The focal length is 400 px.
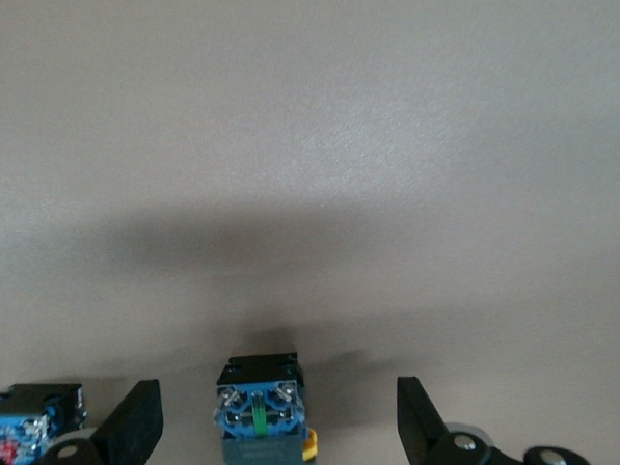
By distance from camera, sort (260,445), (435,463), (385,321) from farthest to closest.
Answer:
(385,321) > (260,445) > (435,463)

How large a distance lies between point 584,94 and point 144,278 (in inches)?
8.23

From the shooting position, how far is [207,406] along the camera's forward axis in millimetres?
185

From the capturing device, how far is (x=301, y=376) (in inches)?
7.04

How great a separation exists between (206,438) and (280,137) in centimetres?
14.4

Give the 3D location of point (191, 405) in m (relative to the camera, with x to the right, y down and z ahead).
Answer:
(-0.055, 0.081, 0.185)

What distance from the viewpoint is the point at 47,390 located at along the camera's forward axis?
0.178m

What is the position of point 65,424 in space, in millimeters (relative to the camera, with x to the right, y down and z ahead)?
(-109, 85, 175)

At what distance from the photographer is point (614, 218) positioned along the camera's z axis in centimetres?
18.1

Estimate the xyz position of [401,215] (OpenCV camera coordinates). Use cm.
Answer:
(4.0, -0.8, 17.9)

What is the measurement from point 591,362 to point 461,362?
62mm

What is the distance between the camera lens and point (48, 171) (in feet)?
0.566

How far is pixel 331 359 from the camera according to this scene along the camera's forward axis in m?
0.185

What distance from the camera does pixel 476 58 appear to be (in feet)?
0.564

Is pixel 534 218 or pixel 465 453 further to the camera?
pixel 534 218

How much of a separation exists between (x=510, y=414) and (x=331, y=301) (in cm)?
10.2

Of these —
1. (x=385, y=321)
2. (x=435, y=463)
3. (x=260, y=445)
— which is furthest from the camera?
(x=385, y=321)

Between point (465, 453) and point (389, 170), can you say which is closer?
point (465, 453)

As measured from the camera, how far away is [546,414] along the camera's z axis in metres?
0.189

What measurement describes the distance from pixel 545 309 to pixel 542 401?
0.045 metres

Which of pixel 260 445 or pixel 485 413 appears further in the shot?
pixel 485 413

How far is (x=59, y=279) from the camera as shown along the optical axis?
0.583 ft

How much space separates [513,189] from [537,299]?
0.052m
